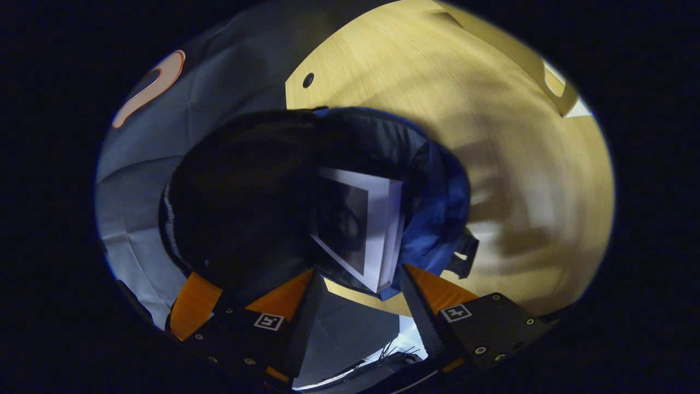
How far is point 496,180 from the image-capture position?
0.151 meters

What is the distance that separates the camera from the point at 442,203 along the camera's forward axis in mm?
161

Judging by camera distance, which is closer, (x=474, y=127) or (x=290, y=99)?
(x=474, y=127)

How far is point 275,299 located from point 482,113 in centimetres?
28.5

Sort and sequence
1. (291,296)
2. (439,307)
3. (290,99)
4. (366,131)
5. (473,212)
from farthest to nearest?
(290,99) > (366,131) > (473,212) > (291,296) > (439,307)

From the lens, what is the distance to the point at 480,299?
6.1 centimetres

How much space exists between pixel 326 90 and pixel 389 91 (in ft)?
0.564

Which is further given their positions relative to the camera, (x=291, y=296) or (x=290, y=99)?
(x=290, y=99)

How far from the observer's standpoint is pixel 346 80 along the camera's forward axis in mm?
273

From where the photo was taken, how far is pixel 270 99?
1.683ft

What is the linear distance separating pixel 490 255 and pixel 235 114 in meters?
0.821

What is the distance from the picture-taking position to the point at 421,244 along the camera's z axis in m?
0.176

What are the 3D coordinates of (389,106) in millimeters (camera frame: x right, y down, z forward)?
(60, -166, 230)

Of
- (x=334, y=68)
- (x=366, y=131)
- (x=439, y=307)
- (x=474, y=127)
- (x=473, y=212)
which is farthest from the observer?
(x=334, y=68)

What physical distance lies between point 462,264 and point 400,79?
0.319 meters

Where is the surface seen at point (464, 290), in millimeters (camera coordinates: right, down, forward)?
(73, 65, 81)

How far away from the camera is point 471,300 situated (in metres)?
0.063

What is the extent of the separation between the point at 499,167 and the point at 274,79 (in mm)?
684

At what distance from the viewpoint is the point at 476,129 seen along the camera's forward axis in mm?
154

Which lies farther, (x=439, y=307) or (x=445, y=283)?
(x=445, y=283)

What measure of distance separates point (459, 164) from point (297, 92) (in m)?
0.489

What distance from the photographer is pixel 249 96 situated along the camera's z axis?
1.434 ft

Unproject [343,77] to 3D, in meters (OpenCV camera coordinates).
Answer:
(-0.015, -0.288, 0.275)
